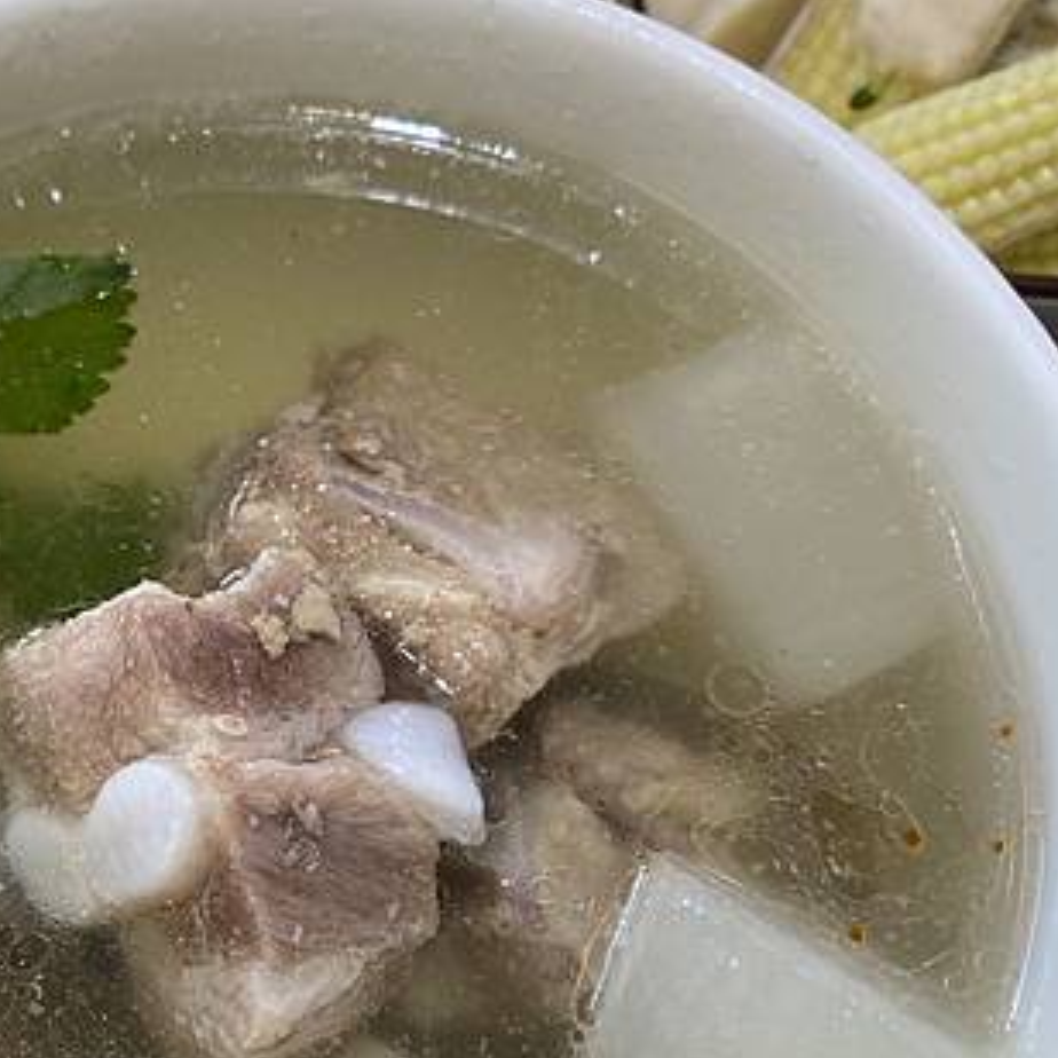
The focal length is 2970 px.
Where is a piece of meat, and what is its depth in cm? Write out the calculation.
Pixel: (228, 805)
Opposite edges: (111, 606), (352, 1025)
Size in pixels = sqrt((352 - 111)**2 + (1025 - 606)**2) = 483 px
Physical size ~ 3.2 cm
Depth = focal length * physical size / size in pixels = 2970 * 3.2 / 483 = 19.7 cm
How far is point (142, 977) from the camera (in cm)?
19.9
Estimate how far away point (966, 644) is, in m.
0.211
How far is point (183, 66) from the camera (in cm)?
21.8
